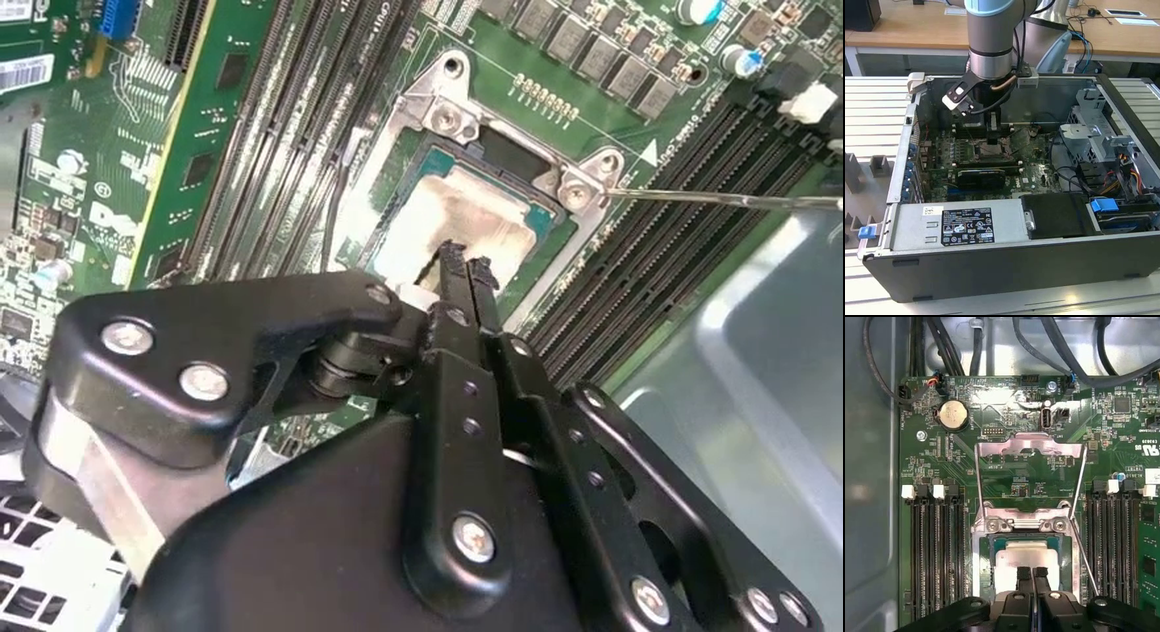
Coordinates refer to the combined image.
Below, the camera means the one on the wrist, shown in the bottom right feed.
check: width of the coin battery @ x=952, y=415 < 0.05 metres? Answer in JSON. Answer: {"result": true}
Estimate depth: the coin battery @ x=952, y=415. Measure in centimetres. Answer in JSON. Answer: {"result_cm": 18.2}
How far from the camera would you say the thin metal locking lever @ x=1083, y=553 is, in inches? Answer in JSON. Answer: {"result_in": 7.2}
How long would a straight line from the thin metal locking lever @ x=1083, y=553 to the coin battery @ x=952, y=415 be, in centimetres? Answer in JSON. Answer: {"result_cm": 13.3}
